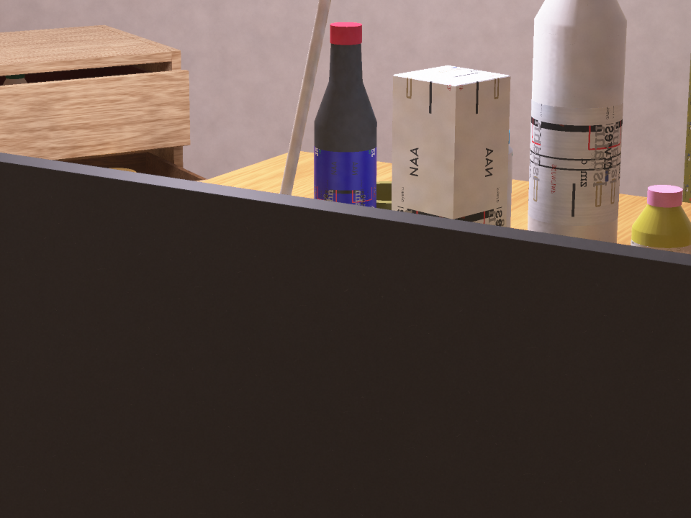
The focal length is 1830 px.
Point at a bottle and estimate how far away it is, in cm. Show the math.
Pixel: (345, 126)
Opposite edges: (317, 115), (374, 115)
Size in pixels = 374 - 317 = 57 px
Real size ≈ 5.4 cm
Distance = focal length · real size / size in pixels = 1830 · 5.4 / 57 = 173.4 cm
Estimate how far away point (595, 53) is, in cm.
171.5
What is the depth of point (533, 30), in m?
3.872
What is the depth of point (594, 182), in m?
1.750
